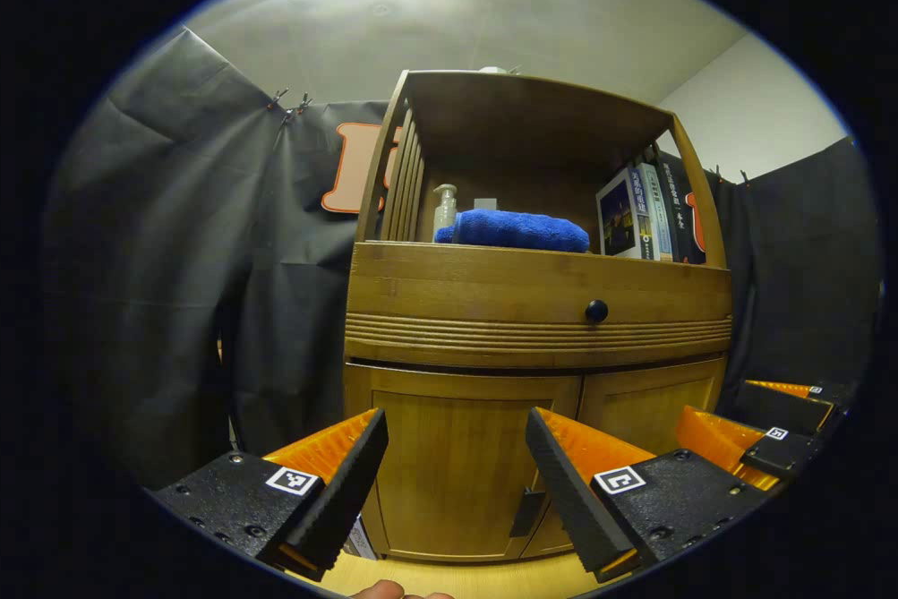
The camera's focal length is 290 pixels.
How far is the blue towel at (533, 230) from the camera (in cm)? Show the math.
True size: about 16.7 cm
Endpoints: (454, 225), (588, 235)
Size in pixels = sqrt((588 - 454)^2 + (235 - 225)^2) = 134 px
Depth = focal length * true size / size in pixels = 290 * 16.7 / 134 = 36.1 cm
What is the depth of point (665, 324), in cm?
28.3
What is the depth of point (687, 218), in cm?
40.8
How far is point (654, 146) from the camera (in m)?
0.480
